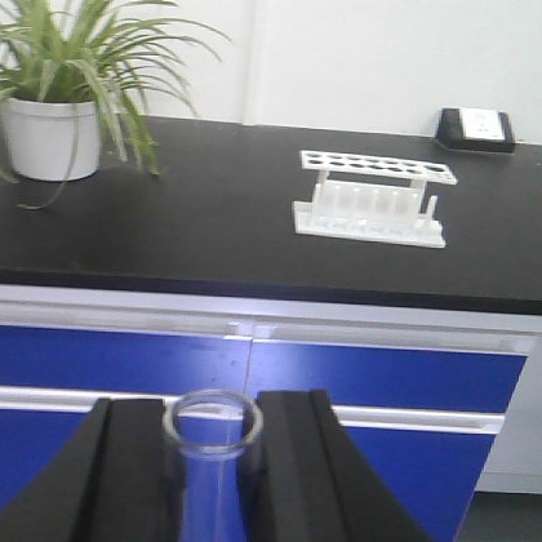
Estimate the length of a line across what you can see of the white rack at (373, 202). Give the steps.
Actual span ~ 12.3 cm
Edge pixels: (370, 239), (378, 158)
Apparent span = sqrt((378 - 370)**2 + (239 - 158)**2) = 81 px
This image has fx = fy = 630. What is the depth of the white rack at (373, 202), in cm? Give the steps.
Depth = focal length * actual span / apparent span = 630 * 12.3 / 81 = 95.7 cm
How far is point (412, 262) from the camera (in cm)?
88.5
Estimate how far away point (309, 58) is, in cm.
136.9
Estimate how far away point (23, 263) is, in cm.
79.1
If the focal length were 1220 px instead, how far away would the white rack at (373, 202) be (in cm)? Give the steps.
Depth = focal length * actual span / apparent span = 1220 * 12.3 / 81 = 185.3 cm
